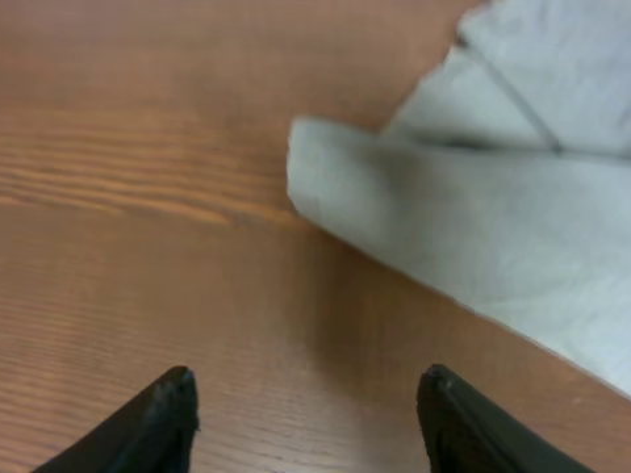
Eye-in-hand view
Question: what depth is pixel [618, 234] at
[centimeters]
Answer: roughly 25.0 centimeters

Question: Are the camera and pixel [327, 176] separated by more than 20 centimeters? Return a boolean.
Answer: true

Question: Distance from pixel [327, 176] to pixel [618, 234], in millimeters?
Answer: roughly 177 millimeters

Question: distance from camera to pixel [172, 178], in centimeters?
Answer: roughly 29.5 centimeters

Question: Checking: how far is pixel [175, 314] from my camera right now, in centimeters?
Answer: roughly 26.1 centimeters

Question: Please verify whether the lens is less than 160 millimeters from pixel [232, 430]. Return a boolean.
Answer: false

